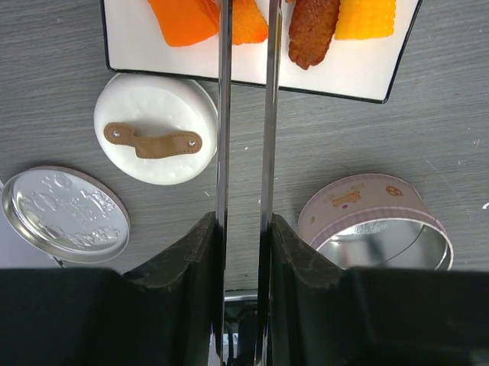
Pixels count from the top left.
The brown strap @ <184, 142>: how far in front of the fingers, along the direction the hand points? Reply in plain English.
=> Around 10 cm forward.
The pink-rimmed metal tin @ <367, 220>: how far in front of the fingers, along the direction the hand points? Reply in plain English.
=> Around 5 cm forward.
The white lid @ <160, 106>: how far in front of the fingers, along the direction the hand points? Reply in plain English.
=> Around 12 cm forward.
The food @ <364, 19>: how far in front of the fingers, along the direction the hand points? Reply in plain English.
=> Around 11 cm forward.
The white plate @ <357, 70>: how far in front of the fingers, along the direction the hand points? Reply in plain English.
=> Around 12 cm forward.
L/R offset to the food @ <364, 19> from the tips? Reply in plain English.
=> Probably 7 cm to the right.
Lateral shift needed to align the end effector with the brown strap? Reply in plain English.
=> About 5 cm to the left.
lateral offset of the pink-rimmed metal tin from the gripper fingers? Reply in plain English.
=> 10 cm to the right to line up with the pink-rimmed metal tin.
